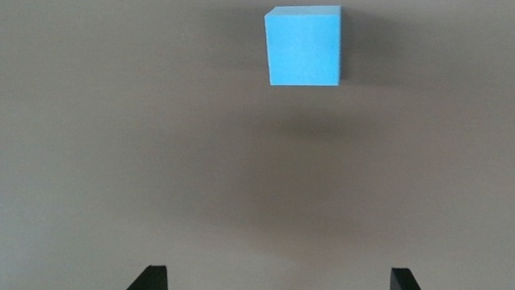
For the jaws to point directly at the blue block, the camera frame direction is up.
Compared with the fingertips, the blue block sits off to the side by 0.009 metres right.
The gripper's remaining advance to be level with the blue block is 0.150 metres.
